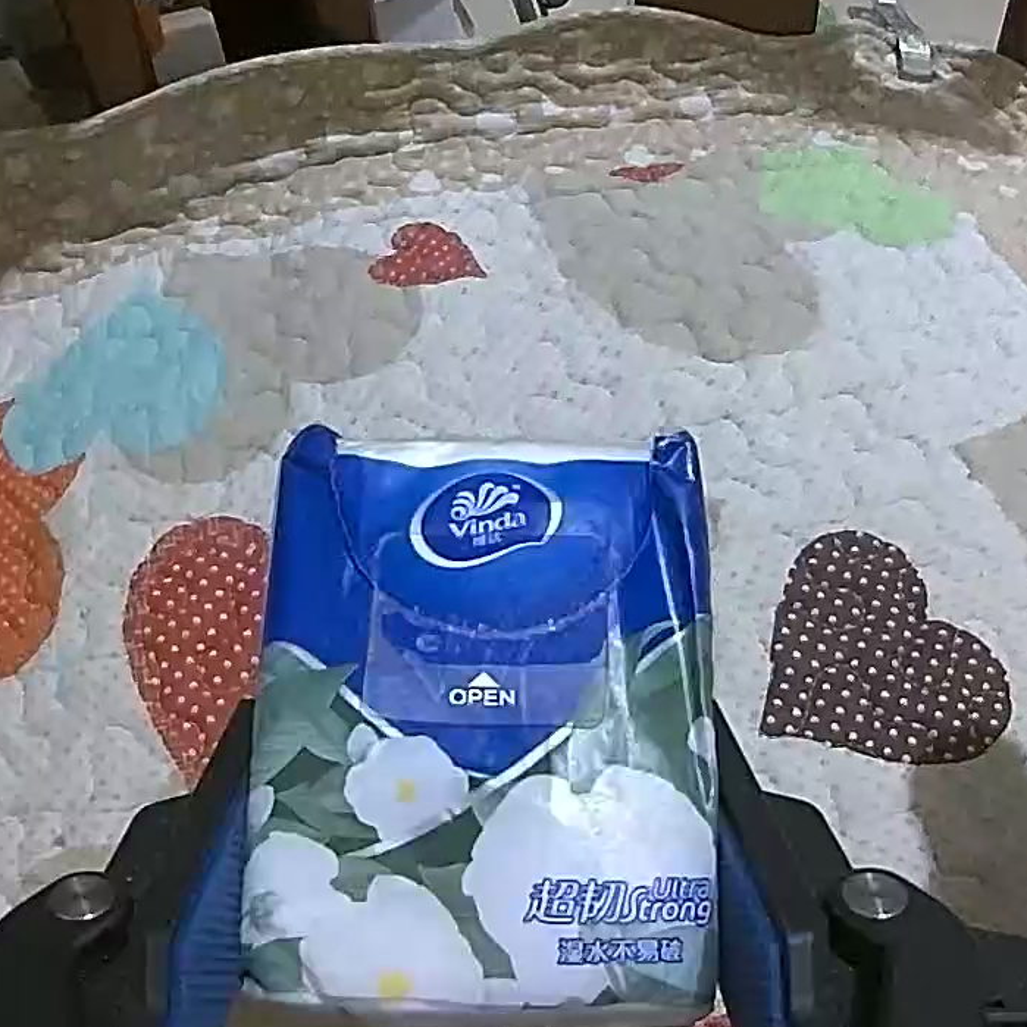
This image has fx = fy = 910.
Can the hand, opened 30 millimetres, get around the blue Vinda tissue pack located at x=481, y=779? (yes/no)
No.
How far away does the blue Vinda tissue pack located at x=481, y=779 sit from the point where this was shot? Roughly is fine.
It's about 0.09 metres away.
